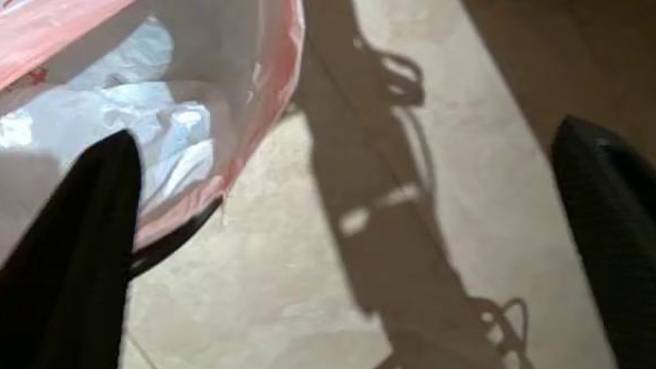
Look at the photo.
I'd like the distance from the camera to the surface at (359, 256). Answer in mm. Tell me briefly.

From the viewpoint of this photo, the surface at (359, 256) is 746 millimeters away.

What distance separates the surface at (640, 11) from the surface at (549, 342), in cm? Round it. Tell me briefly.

Going straight from the surface at (640, 11) to the surface at (549, 342) covers 42 centimeters.

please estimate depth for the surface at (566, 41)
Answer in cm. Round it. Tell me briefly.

The distance between the lens and the surface at (566, 41) is 86 centimeters.

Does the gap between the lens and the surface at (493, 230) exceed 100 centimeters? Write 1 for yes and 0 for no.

0

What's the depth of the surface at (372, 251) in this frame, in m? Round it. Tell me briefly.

The range from the camera to the surface at (372, 251) is 0.75 meters.

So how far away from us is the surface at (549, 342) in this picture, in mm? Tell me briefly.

Relative to the camera, the surface at (549, 342) sits at a depth of 855 millimeters.

